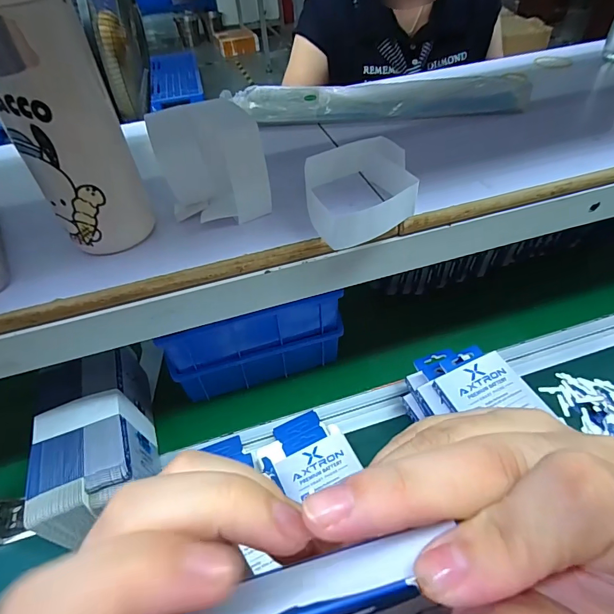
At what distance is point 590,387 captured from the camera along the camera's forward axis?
18.06 inches

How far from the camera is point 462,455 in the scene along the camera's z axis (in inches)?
3.99

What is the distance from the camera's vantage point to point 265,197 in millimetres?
317

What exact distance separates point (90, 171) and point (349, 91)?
320 millimetres

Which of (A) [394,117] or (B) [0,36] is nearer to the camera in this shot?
(B) [0,36]

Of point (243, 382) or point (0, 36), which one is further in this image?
point (243, 382)

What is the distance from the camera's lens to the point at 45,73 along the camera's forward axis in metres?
0.221

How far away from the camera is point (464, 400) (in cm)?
38.4

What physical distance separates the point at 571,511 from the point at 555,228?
1.151 ft

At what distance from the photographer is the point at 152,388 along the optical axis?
0.502m

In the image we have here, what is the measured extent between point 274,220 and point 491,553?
296 millimetres

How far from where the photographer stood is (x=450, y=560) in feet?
0.302

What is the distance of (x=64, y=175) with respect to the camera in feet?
0.842

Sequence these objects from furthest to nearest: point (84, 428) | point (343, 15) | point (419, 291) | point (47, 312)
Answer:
point (343, 15)
point (419, 291)
point (84, 428)
point (47, 312)

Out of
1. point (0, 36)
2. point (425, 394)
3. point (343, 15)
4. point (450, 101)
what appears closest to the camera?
point (0, 36)

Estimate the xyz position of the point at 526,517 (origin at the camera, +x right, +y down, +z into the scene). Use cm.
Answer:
(4.7, 4.5, 8.7)

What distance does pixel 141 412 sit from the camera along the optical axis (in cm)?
43.4

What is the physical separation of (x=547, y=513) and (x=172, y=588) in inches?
3.05

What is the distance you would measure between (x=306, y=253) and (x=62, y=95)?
17.8cm

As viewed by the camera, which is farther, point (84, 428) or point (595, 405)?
point (595, 405)

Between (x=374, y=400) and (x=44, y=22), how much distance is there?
0.416m

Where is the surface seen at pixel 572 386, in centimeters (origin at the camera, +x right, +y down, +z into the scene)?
(30.2, 9.0, 46.4)

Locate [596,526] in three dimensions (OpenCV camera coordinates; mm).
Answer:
(58, 44, 81)
